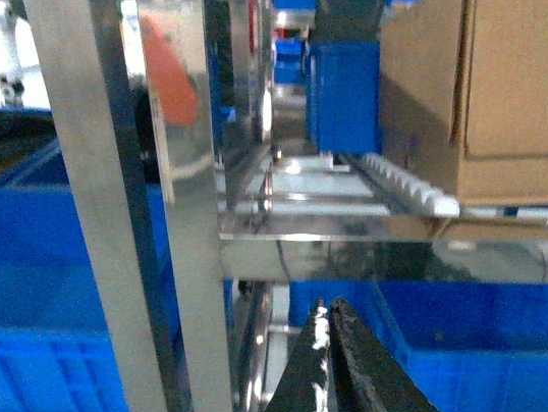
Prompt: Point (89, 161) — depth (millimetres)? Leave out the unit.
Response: 274

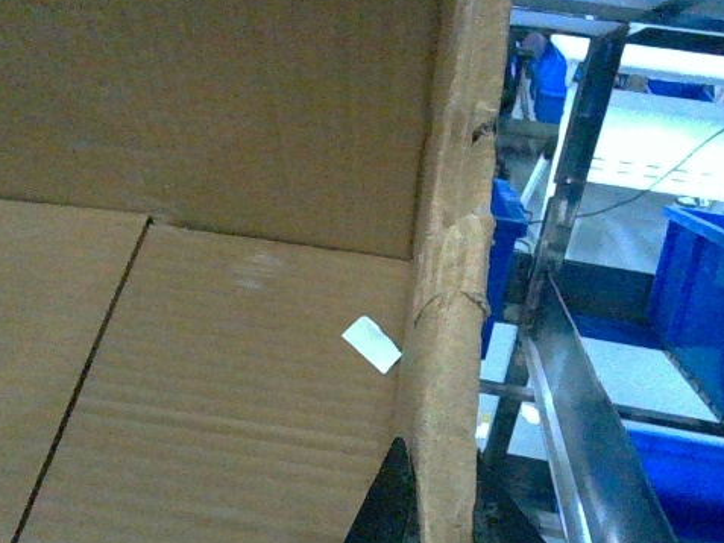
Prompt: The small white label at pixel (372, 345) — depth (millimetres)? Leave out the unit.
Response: 293

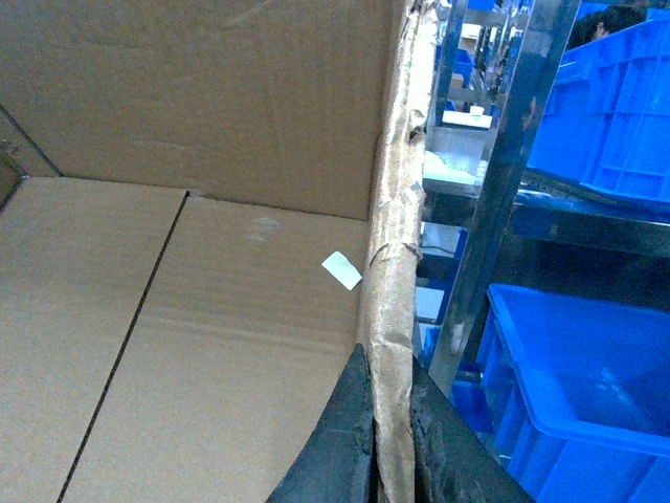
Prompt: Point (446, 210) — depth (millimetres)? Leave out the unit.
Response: 462

